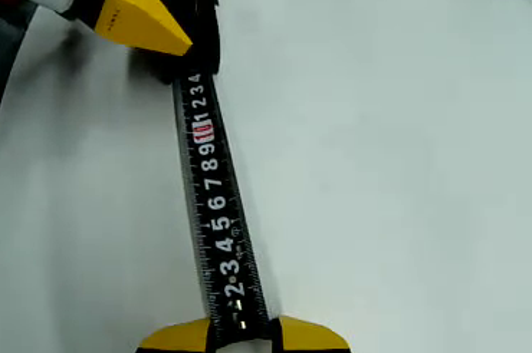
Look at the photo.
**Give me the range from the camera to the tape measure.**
11.4 centimeters

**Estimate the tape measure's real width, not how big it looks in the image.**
2.3 centimeters

